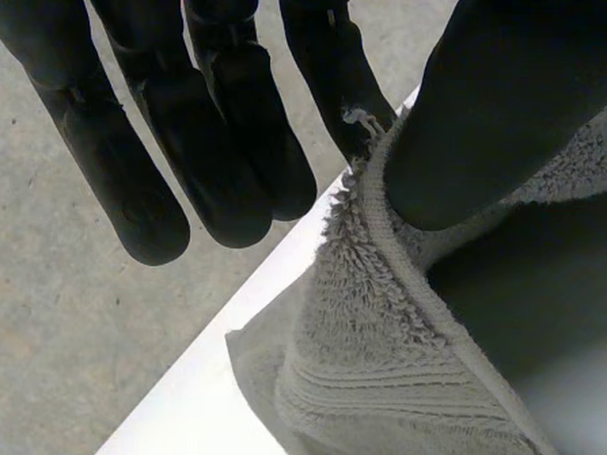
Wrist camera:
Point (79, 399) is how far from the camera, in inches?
About 24 inches.
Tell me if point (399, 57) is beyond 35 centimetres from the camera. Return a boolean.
True
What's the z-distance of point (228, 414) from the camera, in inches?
Looks like 16 inches.
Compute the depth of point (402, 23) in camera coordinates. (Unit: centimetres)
78 centimetres or so.
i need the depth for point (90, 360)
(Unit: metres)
About 0.60 metres.
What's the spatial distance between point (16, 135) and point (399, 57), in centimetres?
Approximately 51 centimetres.
